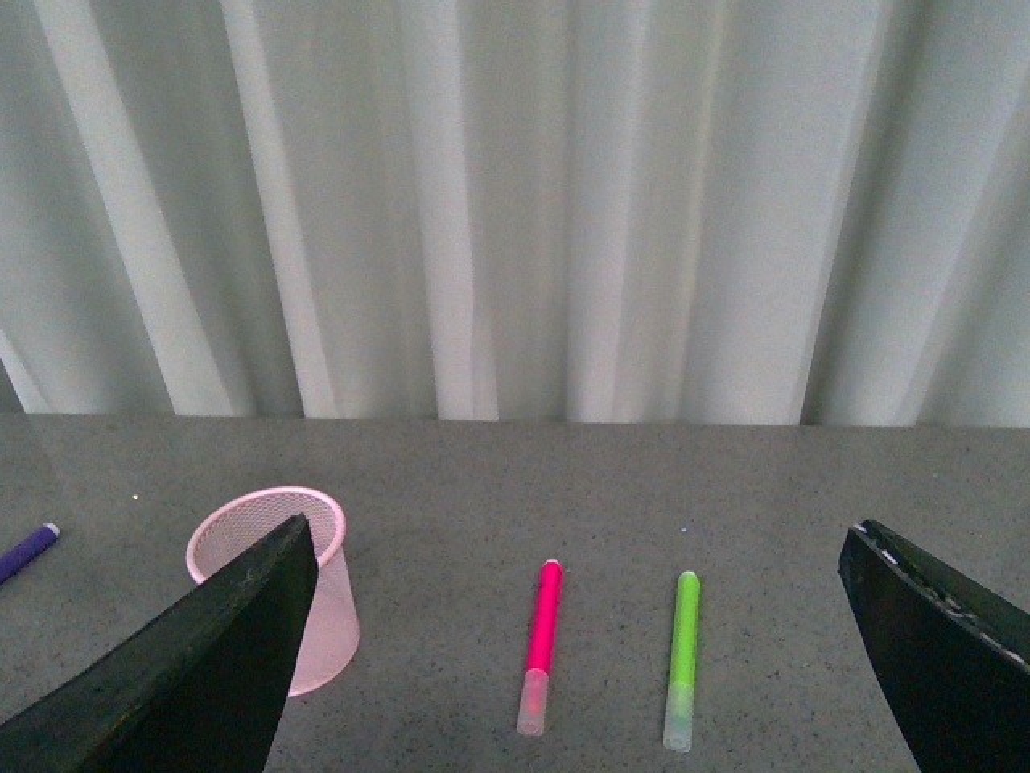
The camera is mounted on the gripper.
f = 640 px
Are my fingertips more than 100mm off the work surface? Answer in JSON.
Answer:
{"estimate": true}
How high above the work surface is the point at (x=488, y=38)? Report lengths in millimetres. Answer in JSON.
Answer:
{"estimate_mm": 346}
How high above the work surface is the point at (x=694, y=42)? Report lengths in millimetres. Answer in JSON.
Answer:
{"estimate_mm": 340}
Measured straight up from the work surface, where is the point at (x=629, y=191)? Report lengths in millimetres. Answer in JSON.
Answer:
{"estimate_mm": 229}
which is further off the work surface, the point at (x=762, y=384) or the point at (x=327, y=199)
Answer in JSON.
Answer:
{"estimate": "point at (x=327, y=199)"}
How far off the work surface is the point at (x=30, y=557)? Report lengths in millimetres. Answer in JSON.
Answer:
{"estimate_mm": 0}
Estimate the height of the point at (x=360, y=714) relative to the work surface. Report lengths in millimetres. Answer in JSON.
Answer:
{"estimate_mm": 0}
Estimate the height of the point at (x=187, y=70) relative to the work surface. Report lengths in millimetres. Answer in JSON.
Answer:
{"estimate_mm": 327}
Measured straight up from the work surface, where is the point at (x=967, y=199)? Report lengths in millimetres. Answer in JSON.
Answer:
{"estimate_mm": 226}
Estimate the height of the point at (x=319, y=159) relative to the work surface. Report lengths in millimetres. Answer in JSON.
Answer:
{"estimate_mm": 258}
